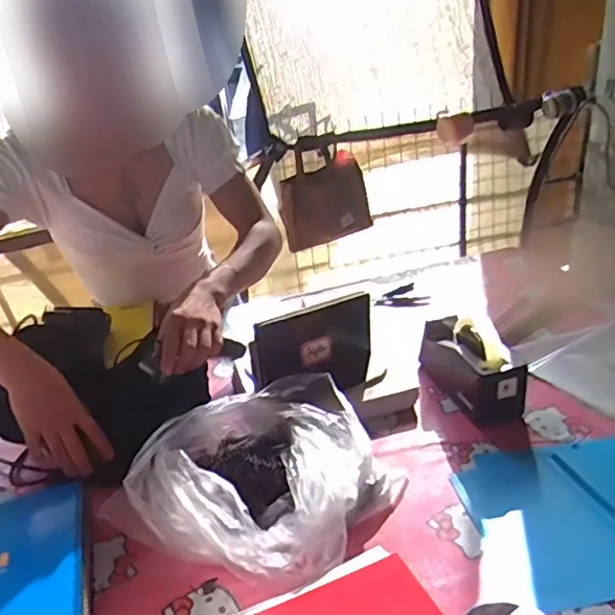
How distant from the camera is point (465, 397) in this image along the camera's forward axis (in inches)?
35.74

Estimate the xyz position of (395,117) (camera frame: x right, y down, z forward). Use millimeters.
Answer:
(290, -622, 2023)

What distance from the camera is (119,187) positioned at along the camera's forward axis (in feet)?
3.35

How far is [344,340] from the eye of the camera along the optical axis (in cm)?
100.6

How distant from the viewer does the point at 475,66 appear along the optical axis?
2.08 m

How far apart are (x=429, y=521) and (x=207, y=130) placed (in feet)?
2.43

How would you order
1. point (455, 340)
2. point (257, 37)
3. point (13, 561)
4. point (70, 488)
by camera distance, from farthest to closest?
point (257, 37), point (455, 340), point (70, 488), point (13, 561)

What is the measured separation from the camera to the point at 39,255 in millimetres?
1744

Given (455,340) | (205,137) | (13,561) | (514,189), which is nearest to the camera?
(13,561)

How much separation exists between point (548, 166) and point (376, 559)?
2.06 m

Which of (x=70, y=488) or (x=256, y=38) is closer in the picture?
(x=70, y=488)

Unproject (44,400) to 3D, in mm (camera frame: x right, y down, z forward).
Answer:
(-346, 122, 798)

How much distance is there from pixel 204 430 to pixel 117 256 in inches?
16.94

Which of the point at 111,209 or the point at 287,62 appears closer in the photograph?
the point at 111,209

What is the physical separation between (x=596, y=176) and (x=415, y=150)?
73.0cm

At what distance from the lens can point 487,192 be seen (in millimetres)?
2226

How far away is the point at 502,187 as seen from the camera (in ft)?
7.35

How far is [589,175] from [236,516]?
2.08 m

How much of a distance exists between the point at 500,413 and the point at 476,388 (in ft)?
0.16

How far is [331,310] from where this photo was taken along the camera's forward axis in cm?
99.6

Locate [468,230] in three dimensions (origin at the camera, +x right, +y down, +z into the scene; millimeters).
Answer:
(597, -286, 2292)

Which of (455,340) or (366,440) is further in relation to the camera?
(455,340)

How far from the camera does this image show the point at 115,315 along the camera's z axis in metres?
1.16
